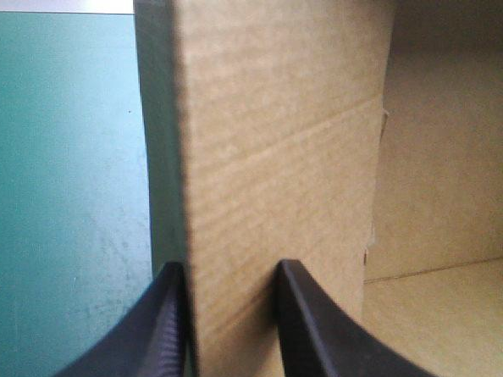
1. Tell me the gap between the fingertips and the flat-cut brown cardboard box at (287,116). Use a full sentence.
Distance from the claw tips to the flat-cut brown cardboard box is estimated at 52 millimetres.
